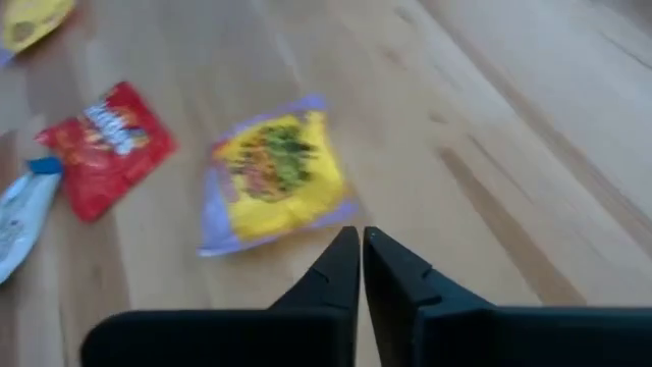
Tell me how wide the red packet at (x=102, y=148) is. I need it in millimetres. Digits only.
68
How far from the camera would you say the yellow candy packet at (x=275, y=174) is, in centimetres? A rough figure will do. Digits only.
16
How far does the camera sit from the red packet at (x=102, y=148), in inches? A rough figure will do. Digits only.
8
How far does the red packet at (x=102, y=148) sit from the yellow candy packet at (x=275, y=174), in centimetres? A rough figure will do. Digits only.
13
